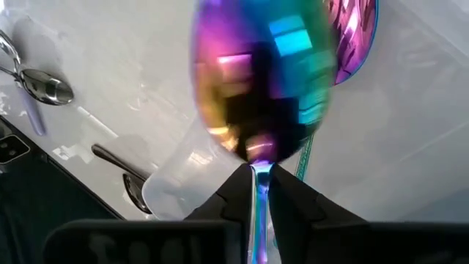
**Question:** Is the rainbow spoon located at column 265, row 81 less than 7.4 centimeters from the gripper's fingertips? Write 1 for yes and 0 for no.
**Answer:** 1

